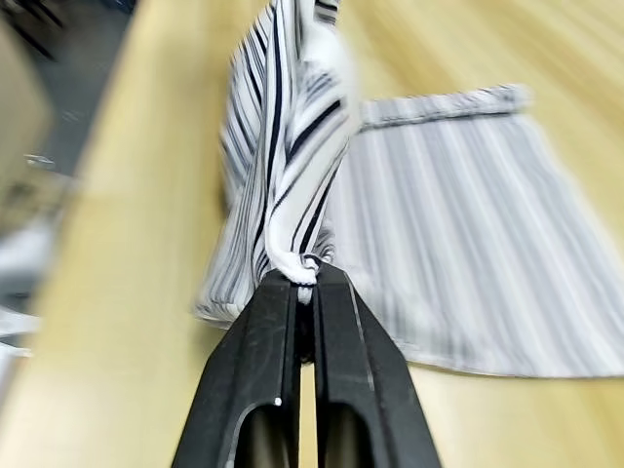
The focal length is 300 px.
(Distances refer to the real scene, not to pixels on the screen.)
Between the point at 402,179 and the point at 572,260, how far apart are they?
0.430 feet

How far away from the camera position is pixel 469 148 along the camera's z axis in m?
0.263

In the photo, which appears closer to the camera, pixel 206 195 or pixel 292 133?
pixel 292 133

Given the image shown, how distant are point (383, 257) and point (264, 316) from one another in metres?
0.153

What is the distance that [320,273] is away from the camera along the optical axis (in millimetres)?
86

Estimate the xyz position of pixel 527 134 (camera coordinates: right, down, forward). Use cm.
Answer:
(19.9, -10.7, 27.2)

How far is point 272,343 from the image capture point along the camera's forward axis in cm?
6.2

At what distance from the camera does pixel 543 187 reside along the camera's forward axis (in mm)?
239

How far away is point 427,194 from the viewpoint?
23.7cm

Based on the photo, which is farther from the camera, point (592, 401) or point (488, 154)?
point (488, 154)

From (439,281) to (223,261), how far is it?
0.139 meters

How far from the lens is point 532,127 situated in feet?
0.907

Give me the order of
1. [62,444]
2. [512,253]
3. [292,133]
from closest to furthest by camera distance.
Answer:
[292,133] → [62,444] → [512,253]

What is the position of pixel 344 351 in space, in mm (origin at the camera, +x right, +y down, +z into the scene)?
(7, 20, 60)

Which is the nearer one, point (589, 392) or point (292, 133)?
point (292, 133)

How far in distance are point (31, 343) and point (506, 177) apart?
36.0 centimetres

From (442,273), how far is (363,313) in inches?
5.97

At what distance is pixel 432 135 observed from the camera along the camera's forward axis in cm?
27.4

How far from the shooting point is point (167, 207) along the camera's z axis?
23.6cm

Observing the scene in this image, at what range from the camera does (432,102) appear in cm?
29.9

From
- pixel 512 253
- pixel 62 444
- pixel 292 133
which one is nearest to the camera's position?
pixel 292 133

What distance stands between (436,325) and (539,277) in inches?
3.27

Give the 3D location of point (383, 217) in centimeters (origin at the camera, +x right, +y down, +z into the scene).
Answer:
(5.6, -2.5, 22.7)
